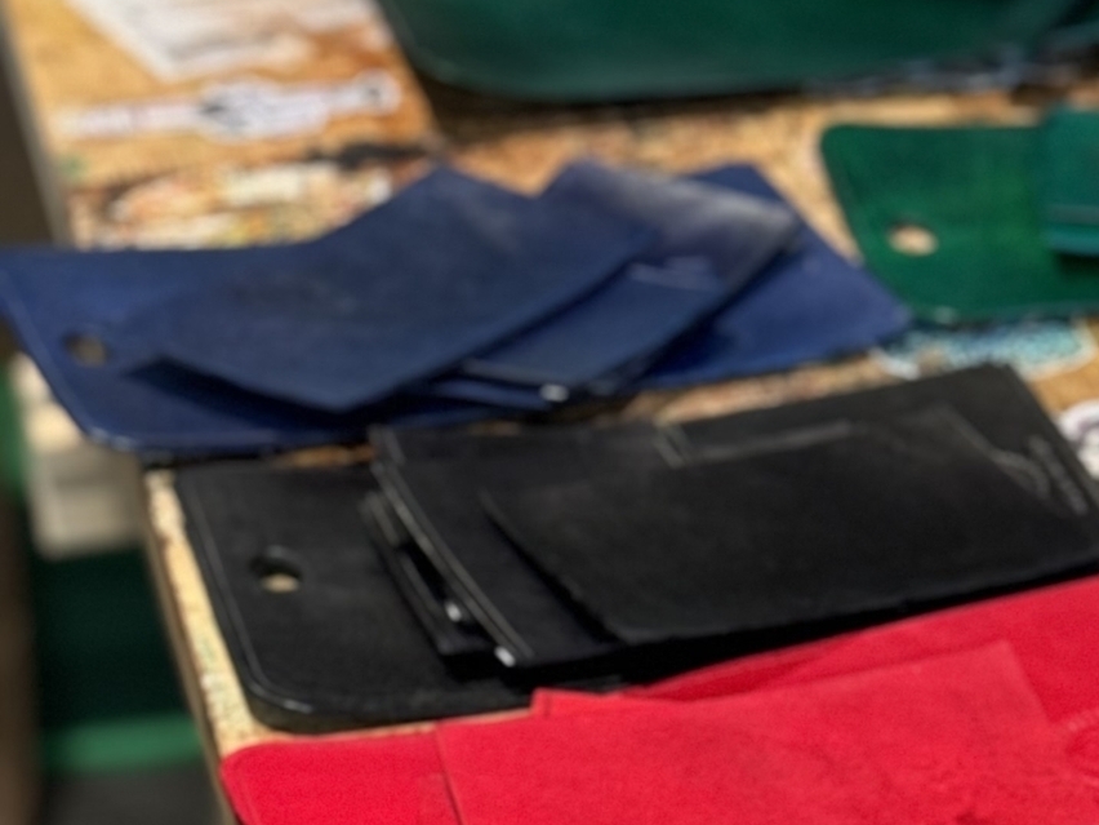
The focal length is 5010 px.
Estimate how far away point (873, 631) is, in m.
1.187
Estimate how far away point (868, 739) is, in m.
1.125
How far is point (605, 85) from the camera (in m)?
1.476
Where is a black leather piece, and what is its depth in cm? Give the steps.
Position in the image: (475, 570)
Edges: (214, 597), (1088, 486)
Span in the image = sqrt((1088 - 214)^2 + (597 - 486)^2) = 881 px
Real span ≈ 21.4 cm
Distance = focal length * real span / span in the image = 5010 * 21.4 / 881 = 121.7 cm
